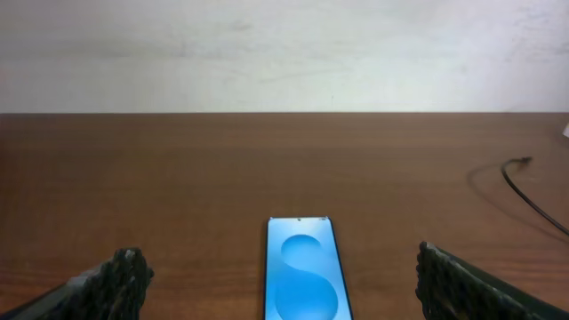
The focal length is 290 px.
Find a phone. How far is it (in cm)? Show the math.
Location: (305, 284)
Edges: (266, 268), (341, 268)
Apparent size = 341 − 266 = 75 px
Physical size ≈ 7.3 cm
Distance = focal length × physical size / apparent size = 290 × 7.3 / 75 = 28.2 cm
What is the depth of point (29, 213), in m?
0.343
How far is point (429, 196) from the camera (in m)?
0.387
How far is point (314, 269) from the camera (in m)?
0.279
